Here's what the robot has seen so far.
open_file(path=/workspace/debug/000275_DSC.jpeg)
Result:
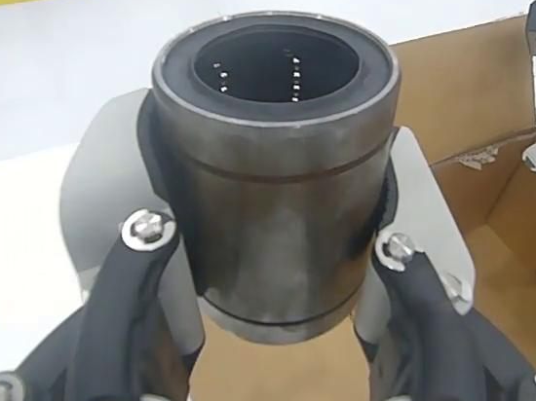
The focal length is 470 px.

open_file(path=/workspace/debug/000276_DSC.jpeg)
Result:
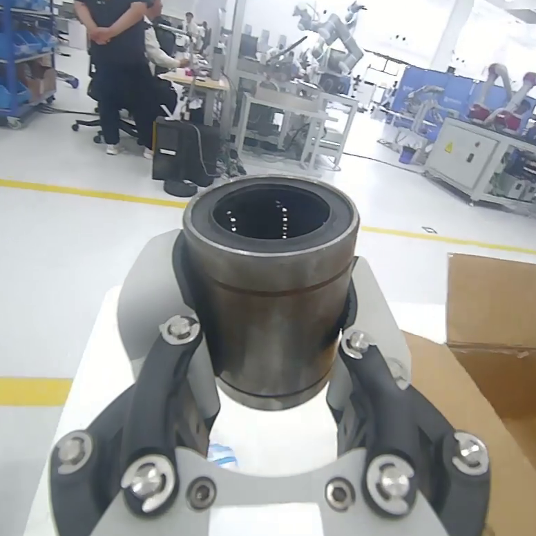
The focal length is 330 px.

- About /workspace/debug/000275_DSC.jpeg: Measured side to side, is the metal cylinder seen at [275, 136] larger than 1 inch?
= Yes
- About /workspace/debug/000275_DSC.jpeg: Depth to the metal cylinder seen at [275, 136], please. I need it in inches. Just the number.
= 3.2
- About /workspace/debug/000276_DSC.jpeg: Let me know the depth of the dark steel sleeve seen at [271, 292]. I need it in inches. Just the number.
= 3.5
